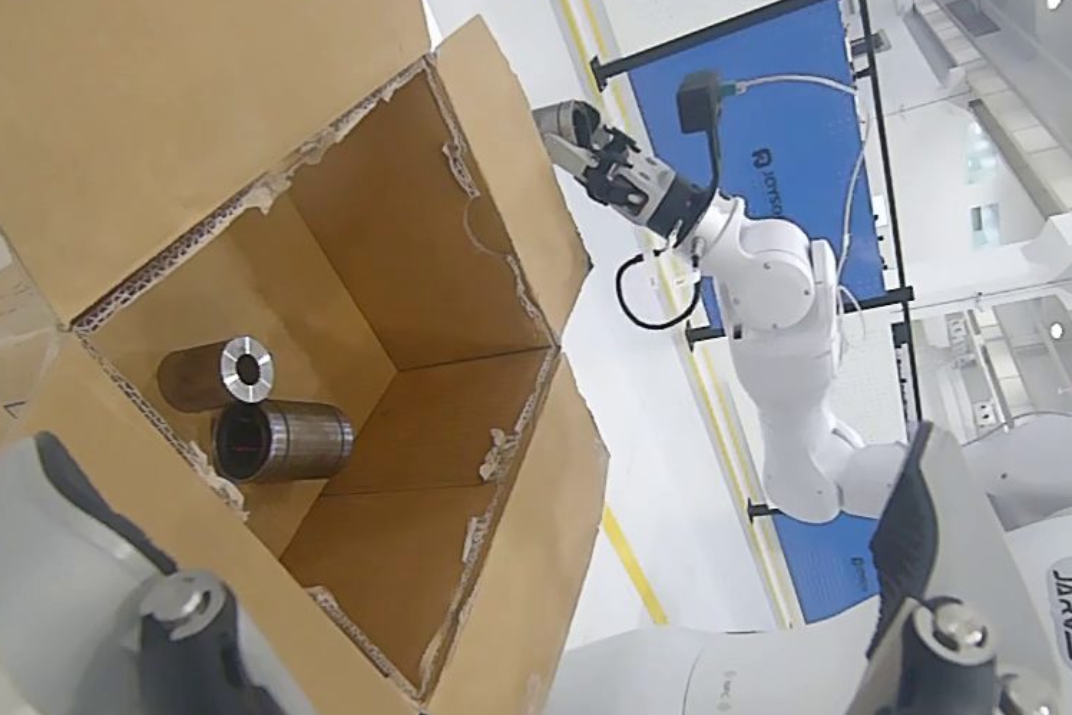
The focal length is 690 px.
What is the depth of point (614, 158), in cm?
60.9
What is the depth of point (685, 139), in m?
3.070
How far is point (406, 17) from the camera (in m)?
0.372
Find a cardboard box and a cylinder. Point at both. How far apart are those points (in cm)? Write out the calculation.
Cardboard box: pixel (162, 39), depth: about 21.6 cm
Cylinder: pixel (214, 376), depth: about 38.3 cm
Offset in the image plane: about 12.5 cm
Depth offset = 38.3 - 21.6 = 16.7 cm
Distance = sqrt(offset in the image plane^2 + depth offset^2) = sqrt(12.5^2 + 16.7^2) = 20.9 cm
